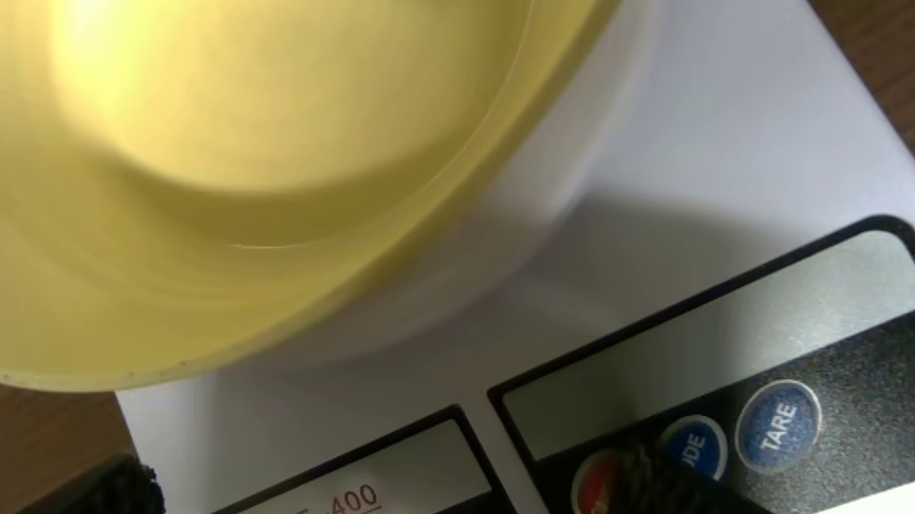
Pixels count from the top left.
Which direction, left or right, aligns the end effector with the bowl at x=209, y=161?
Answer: left
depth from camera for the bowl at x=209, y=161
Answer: 10.2 cm
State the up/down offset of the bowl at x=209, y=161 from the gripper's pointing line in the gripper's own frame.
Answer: up by 4.7 cm
